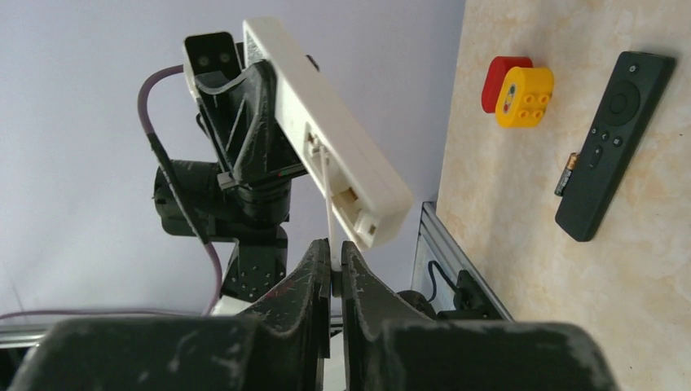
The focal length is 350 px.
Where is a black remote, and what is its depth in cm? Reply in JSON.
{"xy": [641, 73], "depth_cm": 24.1}
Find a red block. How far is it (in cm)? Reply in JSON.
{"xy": [502, 64], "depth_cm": 37.4}
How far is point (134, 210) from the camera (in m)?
0.67
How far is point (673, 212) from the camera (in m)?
0.23
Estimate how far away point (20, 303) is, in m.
0.72
